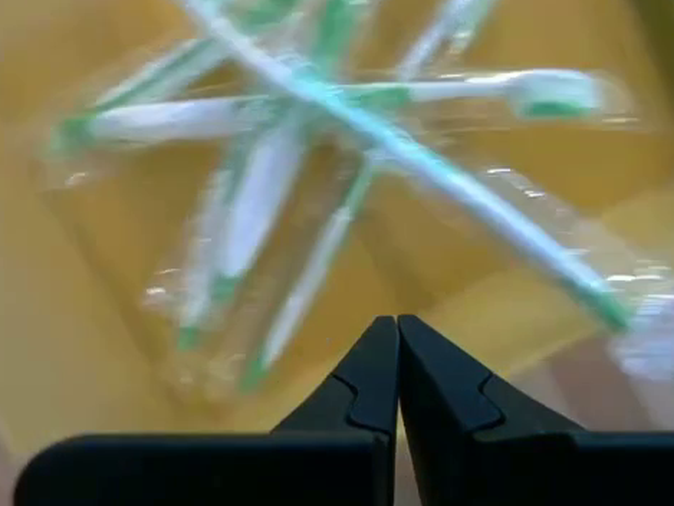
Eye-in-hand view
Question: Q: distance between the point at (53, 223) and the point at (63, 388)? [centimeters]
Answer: 6.7

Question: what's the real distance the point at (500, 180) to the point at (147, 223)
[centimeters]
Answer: 14.0

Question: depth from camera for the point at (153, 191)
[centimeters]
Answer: 18.2

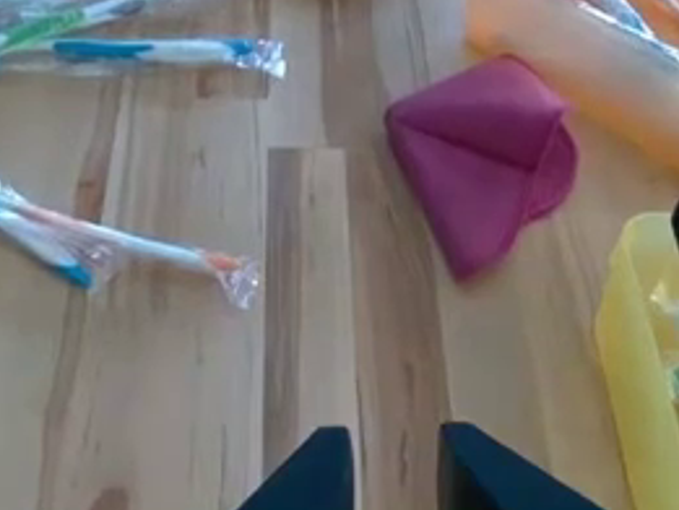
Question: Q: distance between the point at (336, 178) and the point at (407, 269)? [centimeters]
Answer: 7.2

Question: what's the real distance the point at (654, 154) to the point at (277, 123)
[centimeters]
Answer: 22.4

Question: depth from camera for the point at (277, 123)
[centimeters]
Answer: 50.0

